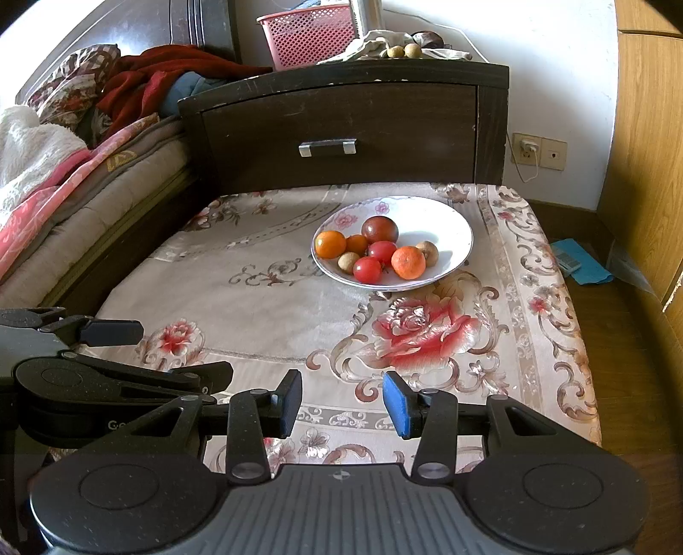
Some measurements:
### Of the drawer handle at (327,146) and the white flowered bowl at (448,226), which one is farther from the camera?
drawer handle

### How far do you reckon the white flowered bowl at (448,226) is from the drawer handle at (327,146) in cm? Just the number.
22.9

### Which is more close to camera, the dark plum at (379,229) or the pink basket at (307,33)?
dark plum

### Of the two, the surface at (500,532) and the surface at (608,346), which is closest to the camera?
surface at (500,532)

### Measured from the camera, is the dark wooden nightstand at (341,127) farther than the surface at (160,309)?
yes

